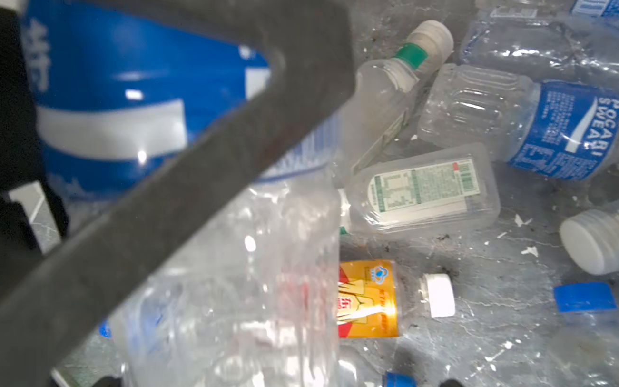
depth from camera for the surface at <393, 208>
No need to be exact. around 255 mm
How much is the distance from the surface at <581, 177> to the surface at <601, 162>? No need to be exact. around 16 mm
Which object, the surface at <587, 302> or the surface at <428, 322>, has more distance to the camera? the surface at <428, 322>
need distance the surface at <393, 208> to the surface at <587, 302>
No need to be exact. around 135 mm
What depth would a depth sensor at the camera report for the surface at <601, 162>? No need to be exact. around 238 mm
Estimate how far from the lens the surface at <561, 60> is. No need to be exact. around 265 mm
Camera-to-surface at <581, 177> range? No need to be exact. around 250 mm
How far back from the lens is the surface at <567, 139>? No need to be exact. around 238 mm
